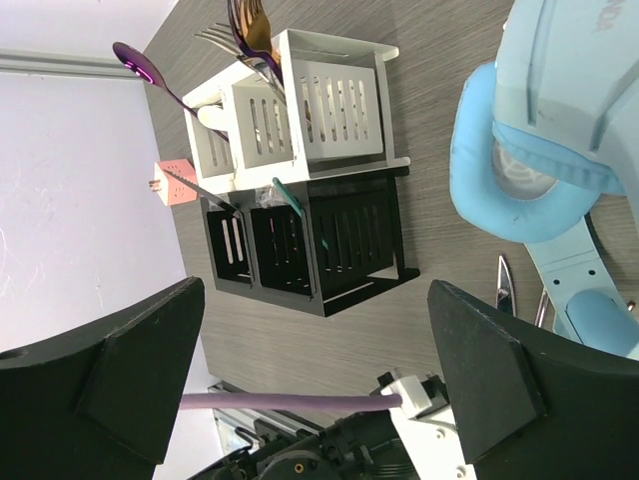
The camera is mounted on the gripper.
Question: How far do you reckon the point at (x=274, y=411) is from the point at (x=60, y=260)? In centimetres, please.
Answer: 48.5 centimetres

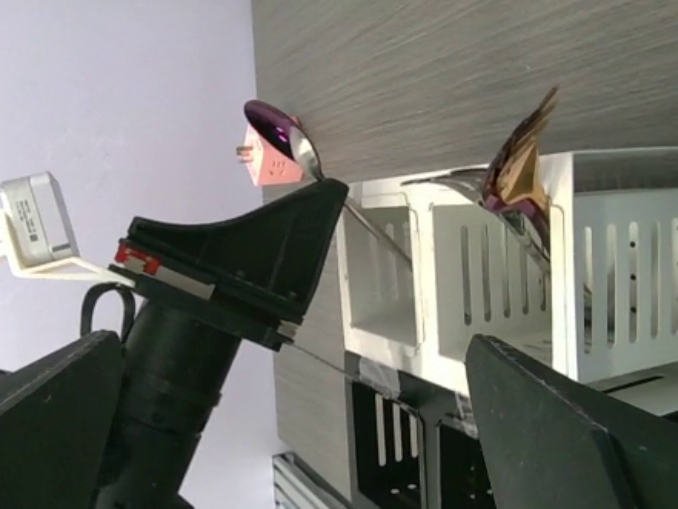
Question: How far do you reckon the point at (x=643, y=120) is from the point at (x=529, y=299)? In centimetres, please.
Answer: 11.5 centimetres

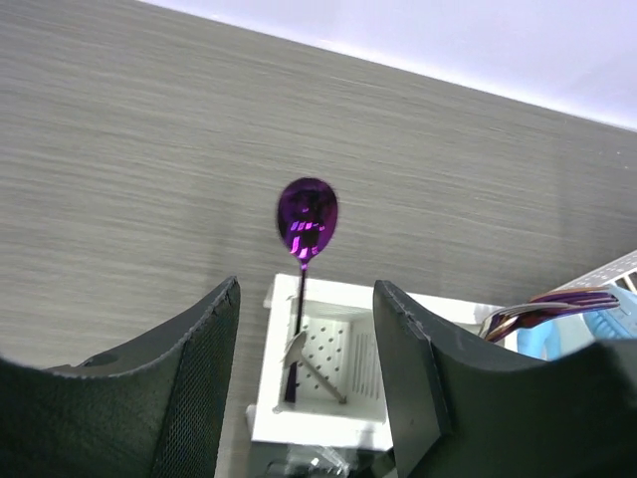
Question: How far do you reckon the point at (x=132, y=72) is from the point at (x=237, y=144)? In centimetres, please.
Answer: 14.7 centimetres

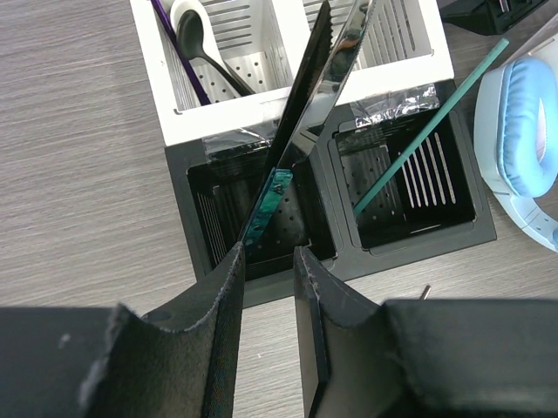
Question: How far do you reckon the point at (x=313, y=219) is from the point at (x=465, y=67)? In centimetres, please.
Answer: 24.6 centimetres

